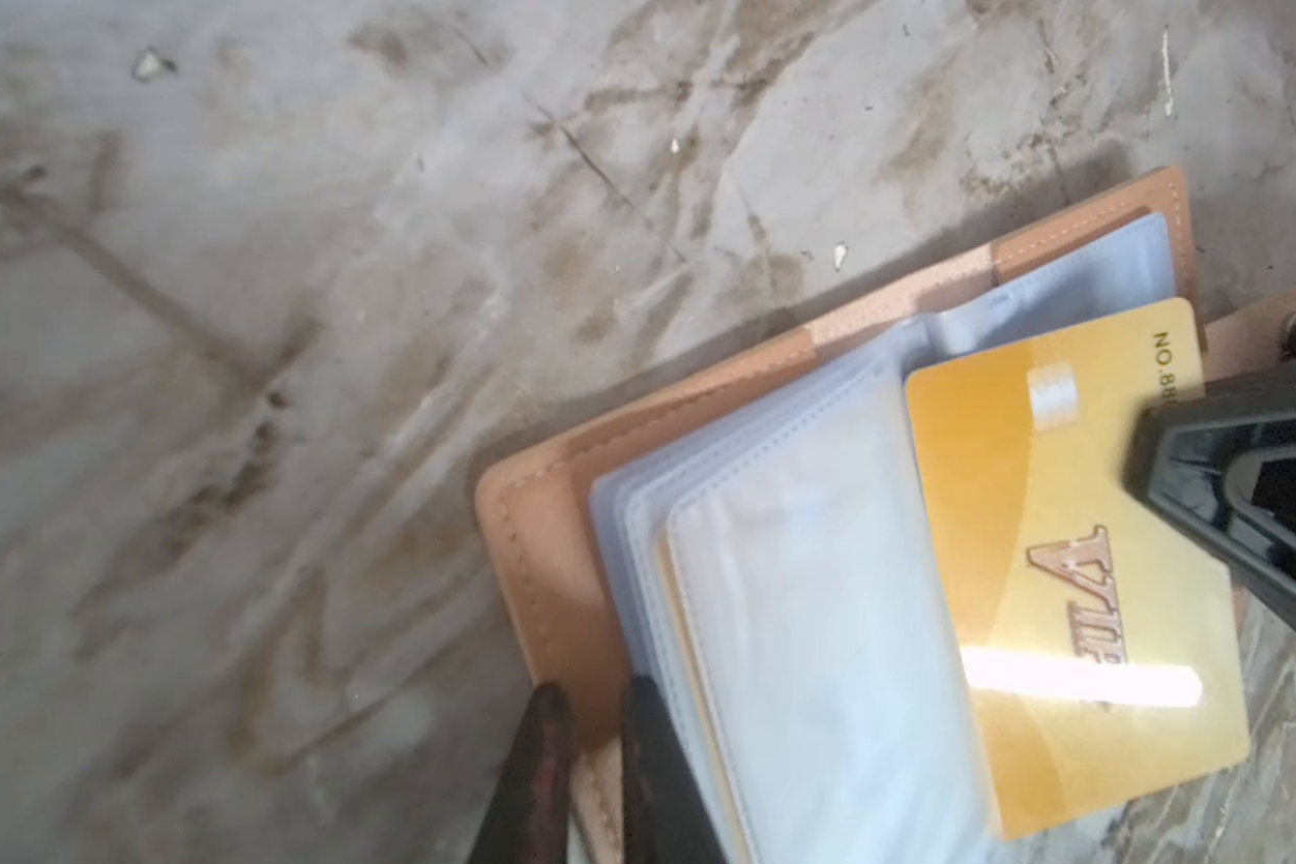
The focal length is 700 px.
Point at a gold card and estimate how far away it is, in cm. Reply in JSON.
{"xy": [1094, 619], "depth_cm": 12.7}
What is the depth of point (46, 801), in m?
0.076
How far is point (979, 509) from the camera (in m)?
0.122
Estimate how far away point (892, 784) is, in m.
0.114
